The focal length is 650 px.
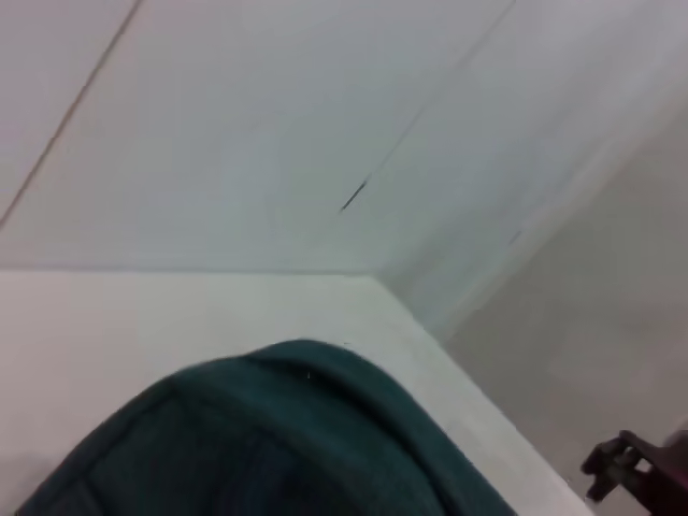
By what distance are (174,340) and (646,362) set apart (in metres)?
1.242

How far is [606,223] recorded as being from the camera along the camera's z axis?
147.4 centimetres

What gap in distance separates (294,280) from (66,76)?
431 millimetres

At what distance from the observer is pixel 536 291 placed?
5.018ft

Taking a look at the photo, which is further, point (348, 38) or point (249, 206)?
point (249, 206)

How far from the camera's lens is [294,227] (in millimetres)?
683

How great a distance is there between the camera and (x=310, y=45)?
48.4 cm

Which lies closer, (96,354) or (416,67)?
(96,354)

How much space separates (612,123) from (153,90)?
0.936 meters

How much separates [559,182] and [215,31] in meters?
0.920

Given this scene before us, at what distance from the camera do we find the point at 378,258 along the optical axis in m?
0.911

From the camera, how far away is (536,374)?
1538 millimetres

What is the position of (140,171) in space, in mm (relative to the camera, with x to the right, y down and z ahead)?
(-141, -64, 472)

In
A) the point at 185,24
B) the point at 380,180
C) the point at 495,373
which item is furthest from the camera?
the point at 495,373

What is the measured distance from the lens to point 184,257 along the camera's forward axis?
599 millimetres

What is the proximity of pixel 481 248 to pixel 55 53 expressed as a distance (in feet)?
3.104

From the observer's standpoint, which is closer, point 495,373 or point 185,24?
point 185,24

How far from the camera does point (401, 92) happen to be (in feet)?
2.009

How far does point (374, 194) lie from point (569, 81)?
327 mm

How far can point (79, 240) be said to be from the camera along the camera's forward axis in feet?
1.608

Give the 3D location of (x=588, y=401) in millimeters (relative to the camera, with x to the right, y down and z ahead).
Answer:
(573, 321, 1504)

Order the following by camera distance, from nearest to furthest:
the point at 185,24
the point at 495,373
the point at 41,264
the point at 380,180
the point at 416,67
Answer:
the point at 185,24 < the point at 41,264 < the point at 416,67 < the point at 380,180 < the point at 495,373

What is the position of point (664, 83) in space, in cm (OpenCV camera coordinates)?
(58.0, -31.5, 117.0)
